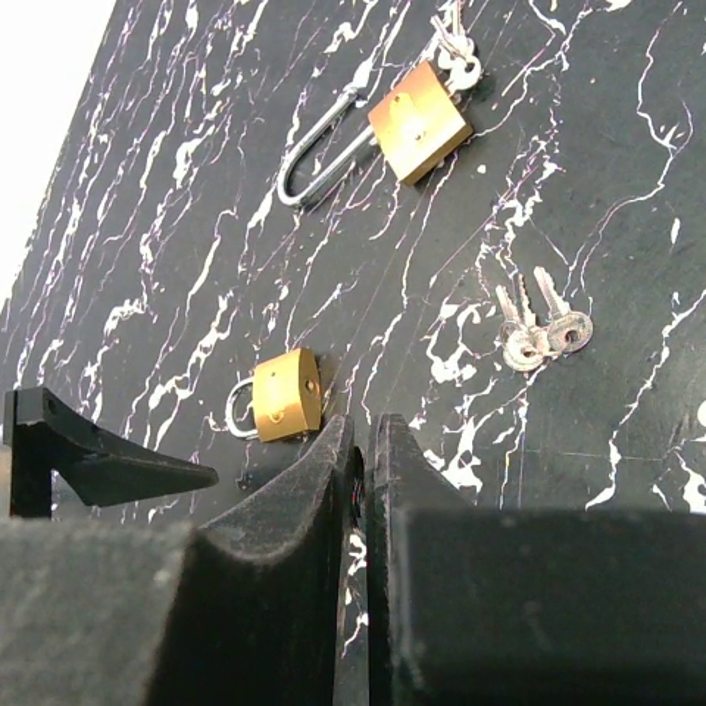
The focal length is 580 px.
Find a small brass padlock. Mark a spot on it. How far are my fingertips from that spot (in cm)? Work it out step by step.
Where the fingertips would meet: pixel (365, 423), depth ~ 14.9 cm
Small brass padlock: pixel (286, 381), depth ~ 32.5 cm
Ahead = object depth - fingertip depth = 32.5 - 14.9 = 17.6 cm
Right of the fingertips ~ -5.4 cm
Down from the fingertips ~ -0.4 cm
Distance = sqrt(ahead**2 + right**2 + down**2) = sqrt(17.6**2 + (-5.4)**2 + (-0.4)**2) = 18.4 cm
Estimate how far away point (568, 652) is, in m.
0.030
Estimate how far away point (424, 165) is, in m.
0.303
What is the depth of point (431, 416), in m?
0.286
